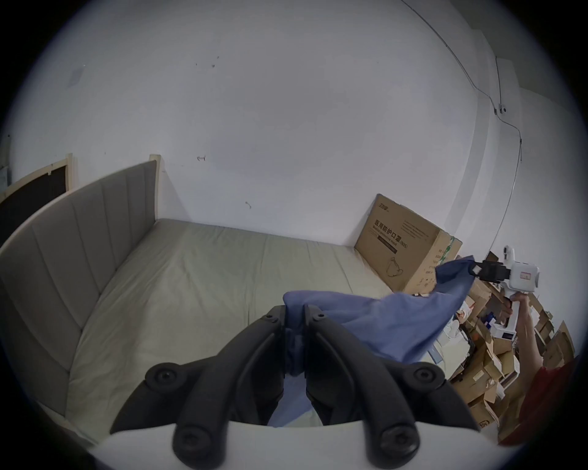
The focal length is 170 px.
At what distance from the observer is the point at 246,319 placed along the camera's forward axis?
20.91 inches

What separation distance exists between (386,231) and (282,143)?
915 mm

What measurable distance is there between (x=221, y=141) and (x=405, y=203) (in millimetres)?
1546

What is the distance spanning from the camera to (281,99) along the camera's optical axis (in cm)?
77.7

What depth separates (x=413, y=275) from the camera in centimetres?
87.9

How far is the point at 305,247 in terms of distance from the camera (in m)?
1.141

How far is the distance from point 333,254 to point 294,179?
22.44 inches

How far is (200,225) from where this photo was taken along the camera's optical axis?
964 millimetres

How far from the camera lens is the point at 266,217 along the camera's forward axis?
3.669 feet

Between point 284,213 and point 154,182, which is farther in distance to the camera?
point 284,213

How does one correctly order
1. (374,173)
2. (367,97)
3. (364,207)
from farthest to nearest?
1. (364,207)
2. (374,173)
3. (367,97)

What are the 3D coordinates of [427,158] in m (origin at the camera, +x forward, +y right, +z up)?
(1.191, 1.220, 0.707)

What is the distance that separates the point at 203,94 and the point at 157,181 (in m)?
0.562

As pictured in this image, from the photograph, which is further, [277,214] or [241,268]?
[277,214]

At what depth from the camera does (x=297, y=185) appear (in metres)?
1.066

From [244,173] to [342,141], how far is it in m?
0.645

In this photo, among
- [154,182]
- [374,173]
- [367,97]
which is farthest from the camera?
[374,173]

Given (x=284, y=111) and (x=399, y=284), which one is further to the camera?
(x=399, y=284)

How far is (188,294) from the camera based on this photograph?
1.737ft

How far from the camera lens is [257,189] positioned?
39.87 inches

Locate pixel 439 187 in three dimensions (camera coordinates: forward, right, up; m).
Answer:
(1.397, 1.564, 0.518)

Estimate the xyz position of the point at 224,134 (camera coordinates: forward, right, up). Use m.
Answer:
(0.802, -0.379, 0.556)

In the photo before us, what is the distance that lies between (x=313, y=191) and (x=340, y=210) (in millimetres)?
274
